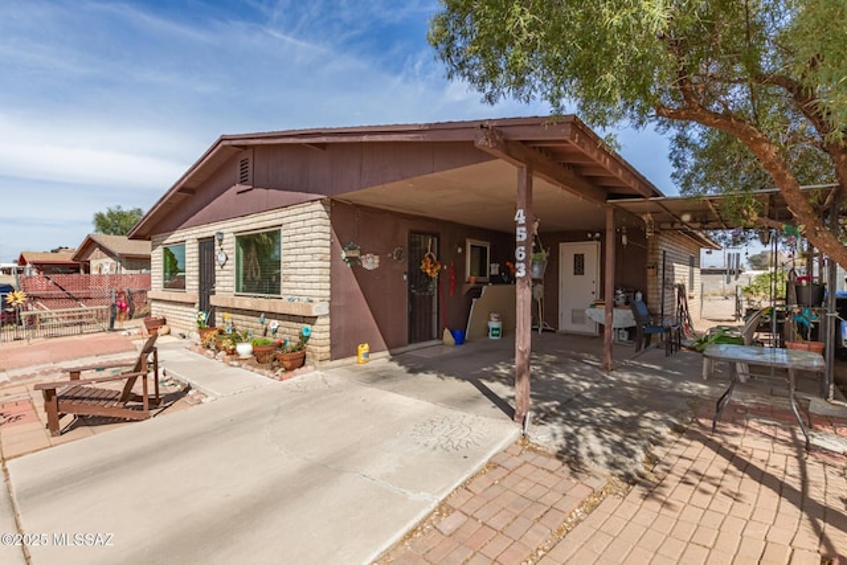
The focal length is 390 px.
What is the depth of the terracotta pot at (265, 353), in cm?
579.3
